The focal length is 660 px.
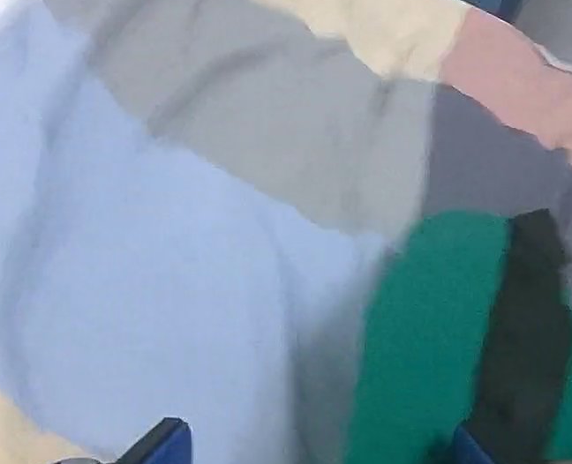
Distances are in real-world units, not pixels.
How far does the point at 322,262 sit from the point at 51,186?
0.128 m

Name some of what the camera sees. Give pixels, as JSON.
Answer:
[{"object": "black strip", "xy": [528, 326]}]

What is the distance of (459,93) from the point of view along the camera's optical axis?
1.477 ft

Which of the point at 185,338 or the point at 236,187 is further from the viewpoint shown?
the point at 236,187

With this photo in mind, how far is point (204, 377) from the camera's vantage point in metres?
0.245

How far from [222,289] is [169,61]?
5.45 inches

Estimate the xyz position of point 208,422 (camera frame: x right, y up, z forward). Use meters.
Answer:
(-0.028, -0.068, 0.231)

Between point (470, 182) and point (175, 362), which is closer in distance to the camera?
point (175, 362)

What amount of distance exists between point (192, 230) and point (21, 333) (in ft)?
0.306

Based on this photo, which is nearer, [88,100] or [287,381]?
[287,381]

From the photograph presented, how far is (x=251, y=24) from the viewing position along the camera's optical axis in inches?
16.00

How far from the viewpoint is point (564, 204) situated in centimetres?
39.8

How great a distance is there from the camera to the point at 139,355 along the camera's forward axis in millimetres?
245

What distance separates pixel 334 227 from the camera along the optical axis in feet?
1.078

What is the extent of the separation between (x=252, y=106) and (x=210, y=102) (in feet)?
0.083

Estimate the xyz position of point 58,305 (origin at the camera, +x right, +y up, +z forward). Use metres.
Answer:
(-0.089, -0.028, 0.248)

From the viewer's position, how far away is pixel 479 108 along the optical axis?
444 mm

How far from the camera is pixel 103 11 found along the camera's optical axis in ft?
1.072
